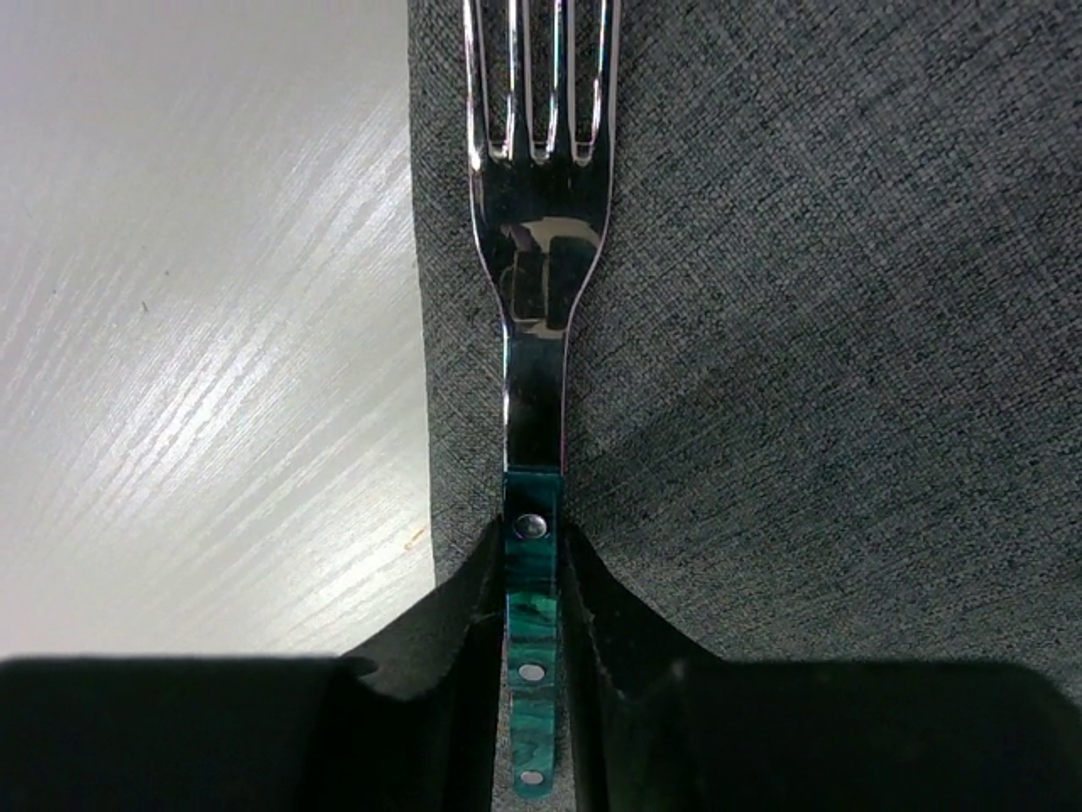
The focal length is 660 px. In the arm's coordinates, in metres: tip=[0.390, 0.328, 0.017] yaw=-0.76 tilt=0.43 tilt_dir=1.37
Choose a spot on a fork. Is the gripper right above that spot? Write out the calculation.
Fork: at (538, 190)
Spot straight below the gripper: (535, 486)
Error right in the image ≈ 0.003 m
Error up in the image ≈ 0.068 m
Image right, in the arm's axes = (cos(yaw), sin(yaw)) = (cos(-0.76), sin(-0.76)) = (0.725, -0.689)
Image up, in the arm's axes = (-sin(yaw), cos(yaw)) = (0.689, 0.725)
Move = error right × image right + error up × image up = 0.003 × (0.725, -0.689) + 0.068 × (0.689, 0.725) = (0.049, 0.047) m
Target = tip + move = (0.390, 0.328) + (0.049, 0.047) = (0.439, 0.375) m
Distance to move = √(0.049² + 0.047²) = 0.068 m
Lined up (within 0.02 m)? 0.068 ≥ 0.02, so no
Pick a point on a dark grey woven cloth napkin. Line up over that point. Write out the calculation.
Dark grey woven cloth napkin: at (824, 440)
Spot straight below the gripper: (535, 486)
Error right in the image ≈ 0.059 m
Error up in the image ≈ 0.023 m
Image right, in the arm's axes = (cos(yaw), sin(yaw)) = (cos(-0.76), sin(-0.76)) = (0.725, -0.689)
Image up, in the arm's axes = (-sin(yaw), cos(yaw)) = (0.689, 0.725)
Move = error right × image right + error up × image up = 0.059 × (0.725, -0.689) + 0.023 × (0.689, 0.725) = (0.059, -0.024) m
Target = tip + move = (0.390, 0.328) + (0.059, -0.024) = (0.449, 0.304) m
Distance to move = √(0.059² + (-0.024)²) = 0.064 m
Lined up before the move (within 0.02 m)? 0.064 ≥ 0.02, so no
